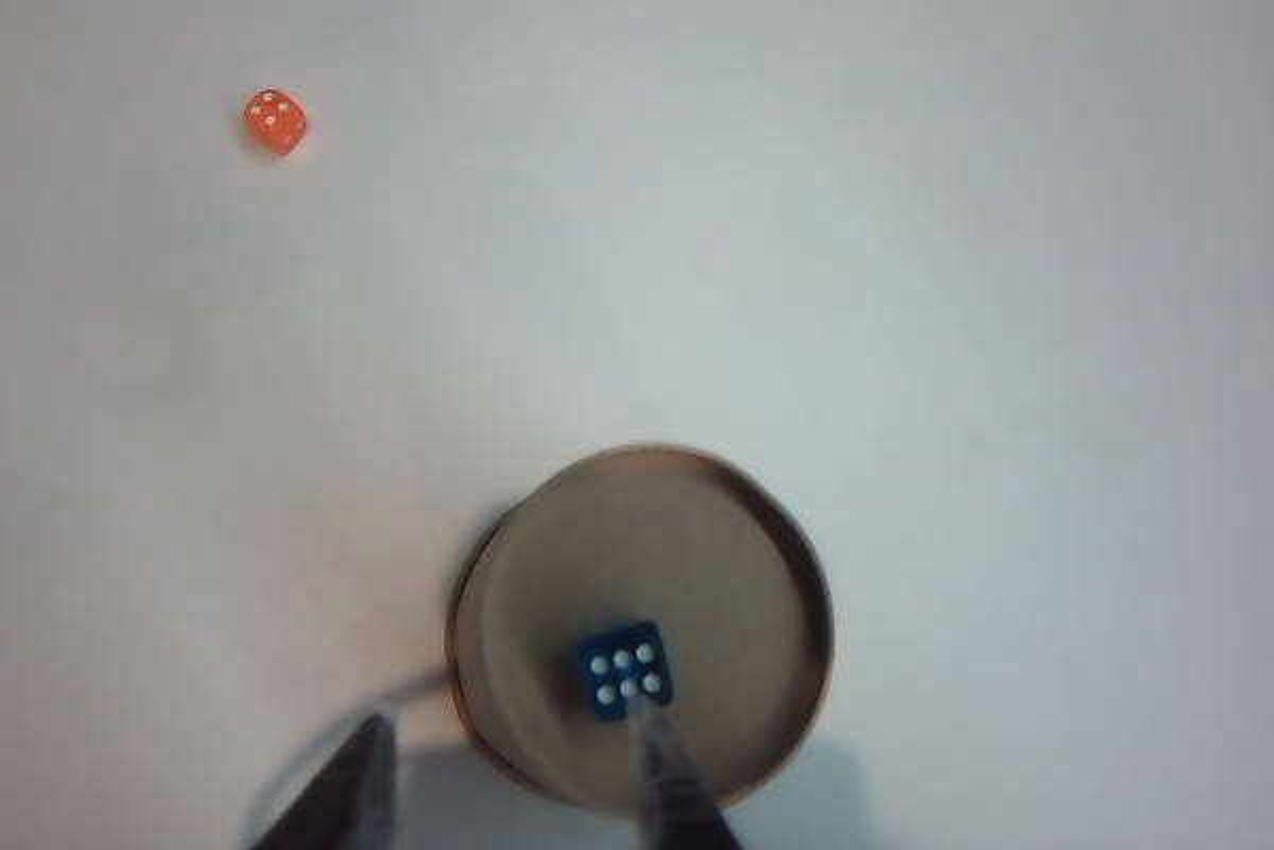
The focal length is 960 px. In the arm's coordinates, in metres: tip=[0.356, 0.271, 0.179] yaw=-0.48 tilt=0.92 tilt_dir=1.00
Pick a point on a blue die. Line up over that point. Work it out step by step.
Blue die: at (621, 666)
Spot straight below the gripper: (508, 711)
Error right in the image: about 0.015 m
Error up in the image: about 0.007 m
Image right, in the arm's axes = (cos(yaw), sin(yaw)) = (cos(-0.48), sin(-0.48)) = (0.887, -0.462)
Image up, in the arm's axes = (-sin(yaw), cos(yaw)) = (0.462, 0.887)
Move = error right * image right + error up * image up = 0.015 * (0.887, -0.462) + 0.007 * (0.462, 0.887) = (0.017, -0.001) m
Goal = tip + move = (0.356, 0.271) + (0.017, -0.001) = (0.373, 0.270) m
Distance to move = sqrt(0.017^2 + (-0.001)^2) = 0.017 m
Lined up to begin with (within 0.02 m)? 0.017 < 0.02, so yes
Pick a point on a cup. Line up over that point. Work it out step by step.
Cup: at (733, 576)
Spot straight below the gripper: (508, 711)
Error right in the image: about 0.033 m
Error up in the image: about 0.019 m
Image right, in the arm's axes = (cos(yaw), sin(yaw)) = (cos(-0.48), sin(-0.48)) = (0.887, -0.462)
Image up, in the arm's axes = (-sin(yaw), cos(yaw)) = (0.462, 0.887)
Move = error right * image right + error up * image up = 0.033 * (0.887, -0.462) + 0.019 * (0.462, 0.887) = (0.038, 0.002) m
Goal = tip + move = (0.356, 0.271) + (0.038, 0.002) = (0.394, 0.273) m
Distance to move = sqrt(0.038^2 + 0.002^2) = 0.038 m
Lined up to begin with (within 0.02 m)? 0.038 >= 0.02, so no
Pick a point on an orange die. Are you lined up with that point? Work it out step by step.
Orange die: at (274, 120)
Spot straight below the gripper: (508, 711)
Error right in the image: about -0.065 m
Error up in the image: about 0.141 m
Image right, in the arm's axes = (cos(yaw), sin(yaw)) = (cos(-0.48), sin(-0.48)) = (0.887, -0.462)
Image up, in the arm's axes = (-sin(yaw), cos(yaw)) = (0.462, 0.887)
Move = error right * image right + error up * image up = -0.065 * (0.887, -0.462) + 0.141 * (0.462, 0.887) = (0.007, 0.155) m
Goal = tip + move = (0.356, 0.271) + (0.007, 0.155) = (0.363, 0.426) m
Distance to move = sqrt(0.007^2 + 0.155^2) = 0.155 m
Lined up (within 0.02 m)? 0.155 >= 0.02, so no
